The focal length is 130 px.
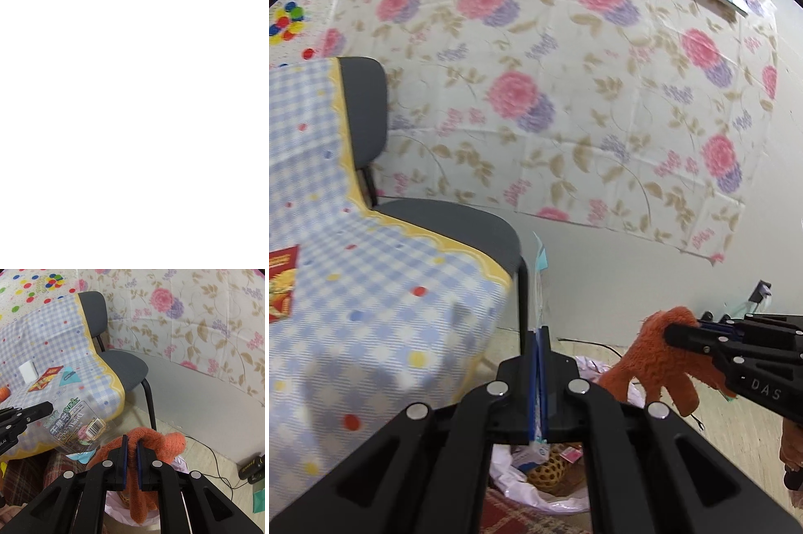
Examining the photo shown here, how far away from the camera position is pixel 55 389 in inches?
12.48

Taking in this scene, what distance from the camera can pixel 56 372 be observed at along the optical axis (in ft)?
1.425

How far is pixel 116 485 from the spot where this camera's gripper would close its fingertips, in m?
0.066

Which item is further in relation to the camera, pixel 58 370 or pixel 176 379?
pixel 176 379

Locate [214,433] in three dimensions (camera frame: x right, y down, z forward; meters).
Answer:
(0.416, 0.157, 0.527)

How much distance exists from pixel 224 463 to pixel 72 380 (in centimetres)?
82.3

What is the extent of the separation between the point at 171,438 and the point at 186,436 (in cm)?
63.6

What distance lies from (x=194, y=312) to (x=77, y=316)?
1.602 ft

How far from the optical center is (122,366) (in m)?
0.365

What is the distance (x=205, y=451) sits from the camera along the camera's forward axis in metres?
0.588

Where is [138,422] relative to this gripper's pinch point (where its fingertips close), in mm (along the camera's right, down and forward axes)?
(37, 91, 681)

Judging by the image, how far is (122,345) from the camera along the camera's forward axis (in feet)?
2.179

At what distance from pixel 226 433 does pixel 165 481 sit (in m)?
0.603

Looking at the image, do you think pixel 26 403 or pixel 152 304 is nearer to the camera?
pixel 26 403

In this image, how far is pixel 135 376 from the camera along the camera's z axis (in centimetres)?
33.3

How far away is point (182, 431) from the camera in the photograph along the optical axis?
700 millimetres

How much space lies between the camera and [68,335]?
46.2 cm

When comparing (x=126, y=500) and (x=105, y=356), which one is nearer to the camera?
(x=126, y=500)

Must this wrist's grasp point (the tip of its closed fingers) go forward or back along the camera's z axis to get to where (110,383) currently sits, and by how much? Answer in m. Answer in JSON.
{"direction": "forward", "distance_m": 0.177}

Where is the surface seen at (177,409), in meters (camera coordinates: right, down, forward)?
(0.239, 0.041, 0.643)

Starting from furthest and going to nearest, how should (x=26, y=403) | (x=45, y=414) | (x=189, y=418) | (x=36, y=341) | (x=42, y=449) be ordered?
(x=189, y=418) → (x=36, y=341) → (x=26, y=403) → (x=42, y=449) → (x=45, y=414)

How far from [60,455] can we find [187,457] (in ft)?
1.990

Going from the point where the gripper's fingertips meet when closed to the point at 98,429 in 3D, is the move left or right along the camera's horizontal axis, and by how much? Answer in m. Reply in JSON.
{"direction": "left", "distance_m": 0.060}

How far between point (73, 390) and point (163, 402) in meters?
0.512

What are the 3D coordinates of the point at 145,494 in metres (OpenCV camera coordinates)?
(0.012, 0.086, 0.093)

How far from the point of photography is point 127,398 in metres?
0.937

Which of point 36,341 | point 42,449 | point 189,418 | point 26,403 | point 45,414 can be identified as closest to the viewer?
point 45,414
